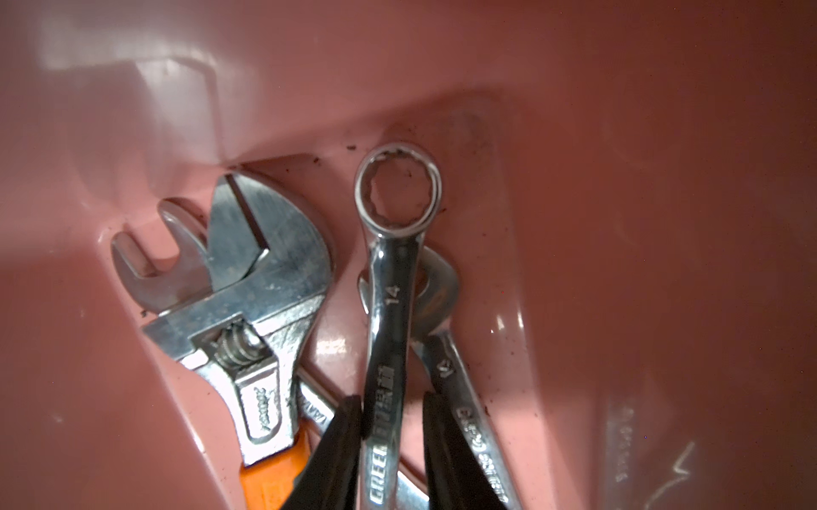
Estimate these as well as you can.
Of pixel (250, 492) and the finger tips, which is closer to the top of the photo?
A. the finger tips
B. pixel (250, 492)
A
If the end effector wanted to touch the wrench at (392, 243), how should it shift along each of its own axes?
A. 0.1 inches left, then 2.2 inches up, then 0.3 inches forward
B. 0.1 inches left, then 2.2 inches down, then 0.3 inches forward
A
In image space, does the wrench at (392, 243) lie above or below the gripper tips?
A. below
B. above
B
